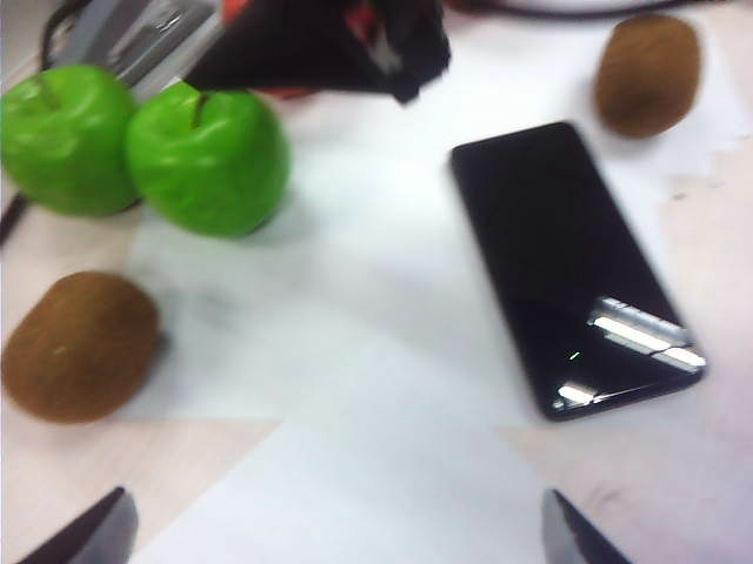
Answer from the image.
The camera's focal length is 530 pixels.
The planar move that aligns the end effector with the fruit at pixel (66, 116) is 151 mm left and 23 mm up.
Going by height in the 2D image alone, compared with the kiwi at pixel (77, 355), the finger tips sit lower.
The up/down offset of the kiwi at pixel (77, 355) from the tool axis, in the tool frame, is 58 mm down.
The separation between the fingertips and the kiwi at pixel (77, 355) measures 180 mm.
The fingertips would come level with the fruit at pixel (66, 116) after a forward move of 206 mm.
